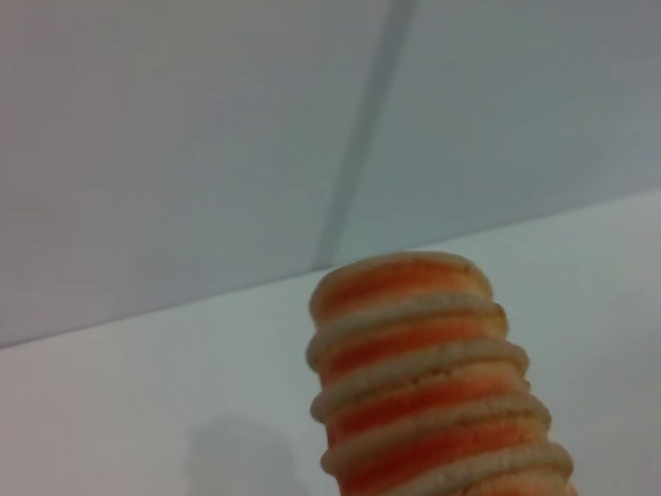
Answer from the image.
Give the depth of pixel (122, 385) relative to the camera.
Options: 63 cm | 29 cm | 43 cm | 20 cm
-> 43 cm
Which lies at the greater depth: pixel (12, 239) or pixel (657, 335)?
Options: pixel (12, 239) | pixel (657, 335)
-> pixel (657, 335)
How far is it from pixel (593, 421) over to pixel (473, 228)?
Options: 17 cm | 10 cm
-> 17 cm
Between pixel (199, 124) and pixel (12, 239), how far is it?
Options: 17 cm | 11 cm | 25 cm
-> 11 cm
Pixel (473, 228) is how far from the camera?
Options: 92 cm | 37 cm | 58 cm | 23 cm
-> 58 cm
